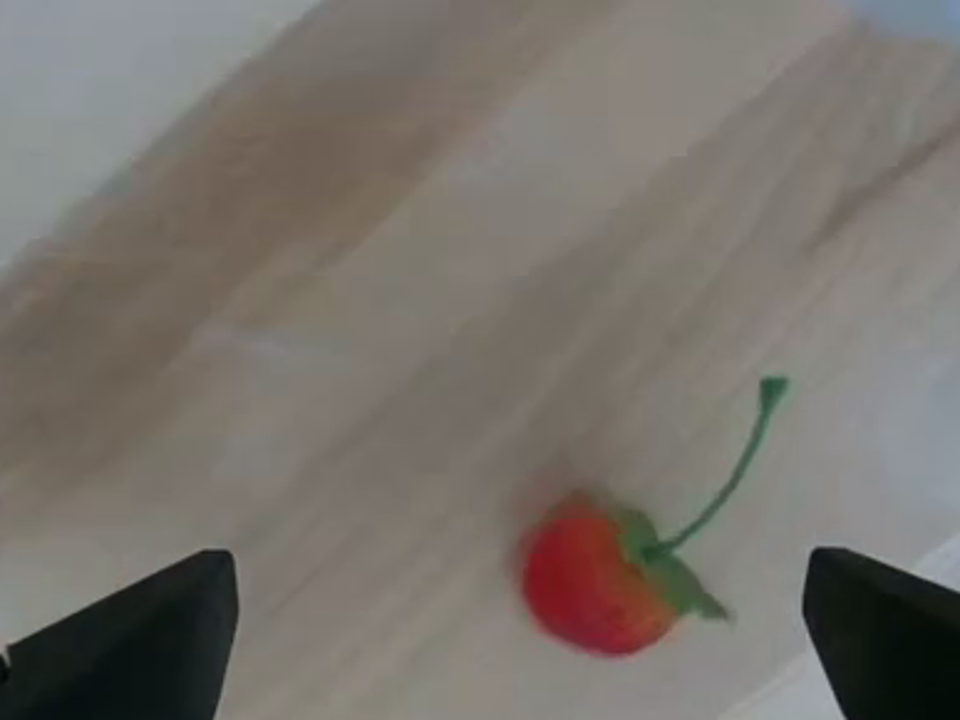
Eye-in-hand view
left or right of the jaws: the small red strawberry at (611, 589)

Right

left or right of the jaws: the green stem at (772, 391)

Right

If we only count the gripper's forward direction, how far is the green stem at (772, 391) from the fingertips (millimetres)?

33 mm

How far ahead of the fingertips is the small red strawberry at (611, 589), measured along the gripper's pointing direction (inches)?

0.5 in

